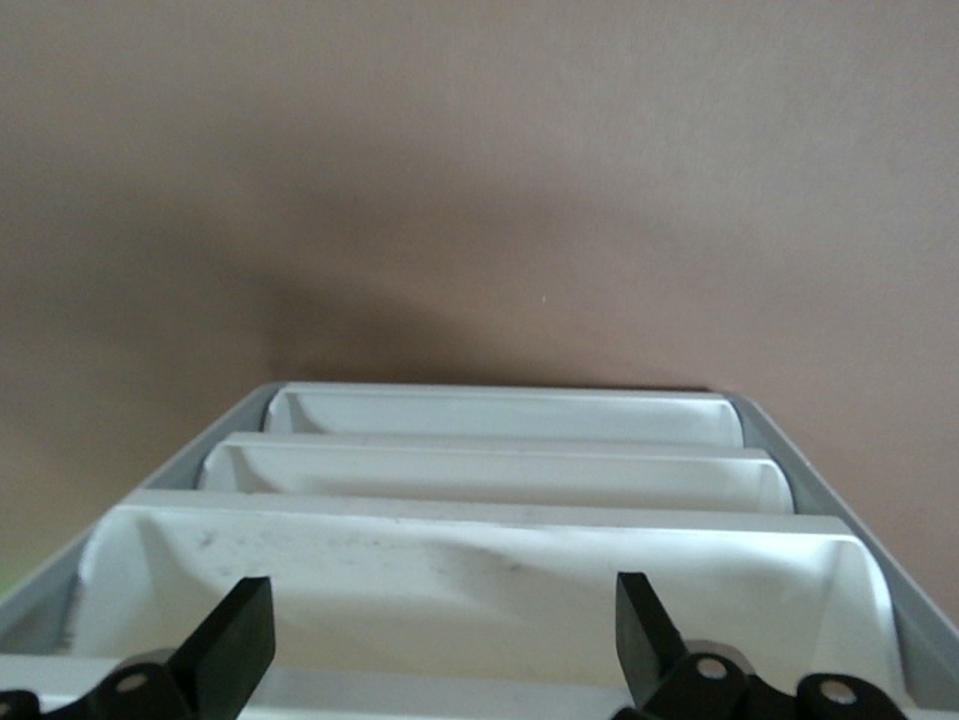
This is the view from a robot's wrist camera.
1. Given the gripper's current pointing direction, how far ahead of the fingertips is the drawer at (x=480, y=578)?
3.6 cm.
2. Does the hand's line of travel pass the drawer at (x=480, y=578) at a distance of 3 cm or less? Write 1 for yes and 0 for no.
1
